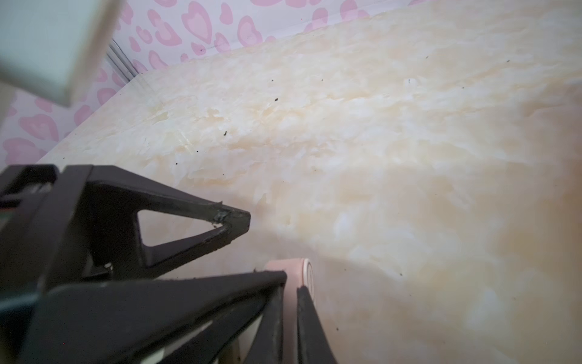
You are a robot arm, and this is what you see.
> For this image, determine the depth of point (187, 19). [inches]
18.5
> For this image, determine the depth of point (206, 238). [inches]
4.9
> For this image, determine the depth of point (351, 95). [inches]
9.4
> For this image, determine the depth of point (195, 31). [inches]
19.1
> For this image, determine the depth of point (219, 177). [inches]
8.6
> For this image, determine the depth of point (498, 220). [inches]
4.9
